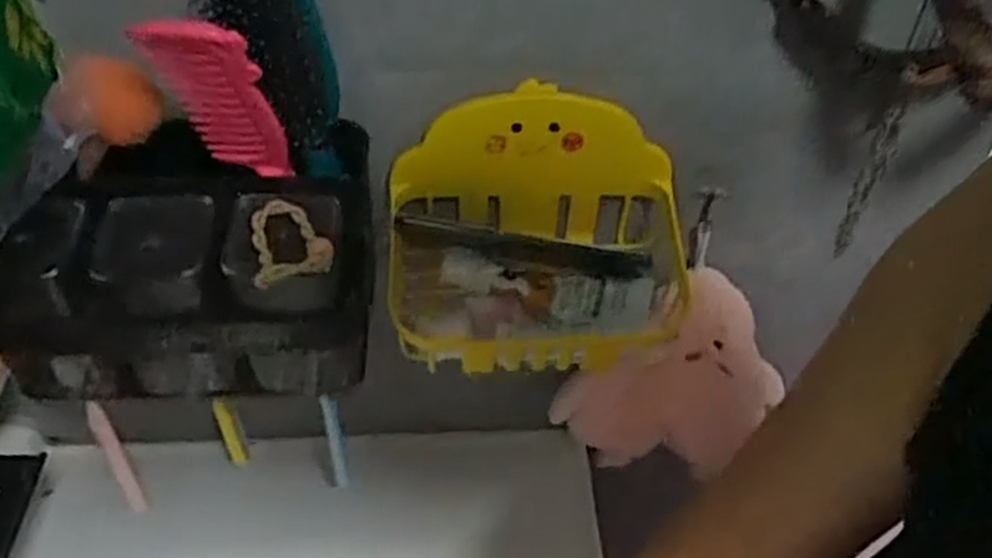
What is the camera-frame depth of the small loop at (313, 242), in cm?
46.6
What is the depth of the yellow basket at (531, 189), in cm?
55.9
